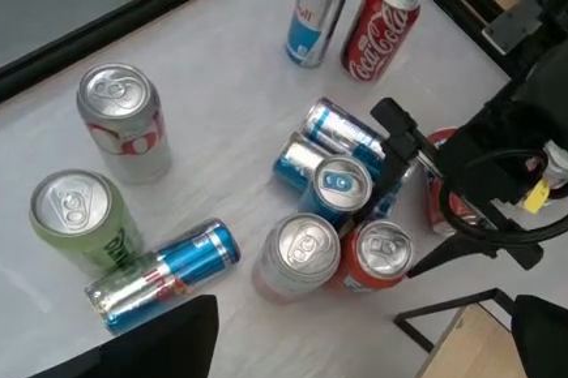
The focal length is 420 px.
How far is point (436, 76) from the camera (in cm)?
60.0
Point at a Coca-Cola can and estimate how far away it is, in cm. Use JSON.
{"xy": [383, 37], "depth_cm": 48.3}
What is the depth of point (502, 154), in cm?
28.9
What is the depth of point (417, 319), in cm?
49.0
